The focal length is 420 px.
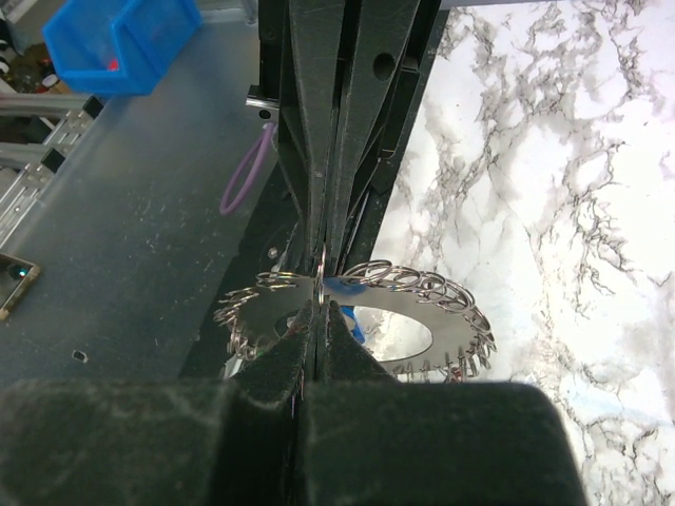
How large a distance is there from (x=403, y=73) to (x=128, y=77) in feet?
1.978

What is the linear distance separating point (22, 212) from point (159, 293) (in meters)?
0.325

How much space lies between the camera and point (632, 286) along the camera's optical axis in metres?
0.344

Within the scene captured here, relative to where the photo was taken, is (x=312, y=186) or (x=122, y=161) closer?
(x=312, y=186)

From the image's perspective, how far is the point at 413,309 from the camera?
18.9 centimetres

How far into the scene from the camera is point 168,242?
50.6 cm

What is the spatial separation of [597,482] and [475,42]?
508 millimetres

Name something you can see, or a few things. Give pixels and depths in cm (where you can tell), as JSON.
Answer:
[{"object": "keyring", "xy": [269, 313]}, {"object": "blue bin", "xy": [116, 43], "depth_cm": 59.9}]

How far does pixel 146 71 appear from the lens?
65.4cm

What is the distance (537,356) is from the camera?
337 millimetres

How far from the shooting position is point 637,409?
0.302 metres

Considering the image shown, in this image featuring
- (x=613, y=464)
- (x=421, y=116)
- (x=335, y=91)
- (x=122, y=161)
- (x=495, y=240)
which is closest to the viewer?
(x=335, y=91)

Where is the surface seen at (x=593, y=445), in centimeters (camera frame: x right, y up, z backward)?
(18.4, -13.9, -29.8)

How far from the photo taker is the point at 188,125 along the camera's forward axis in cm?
61.0

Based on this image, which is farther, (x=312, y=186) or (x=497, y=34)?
(x=497, y=34)

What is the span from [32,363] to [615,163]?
2.175 feet

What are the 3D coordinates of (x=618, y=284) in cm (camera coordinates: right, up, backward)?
(23.7, -2.4, -34.8)

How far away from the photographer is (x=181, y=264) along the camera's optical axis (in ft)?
1.584
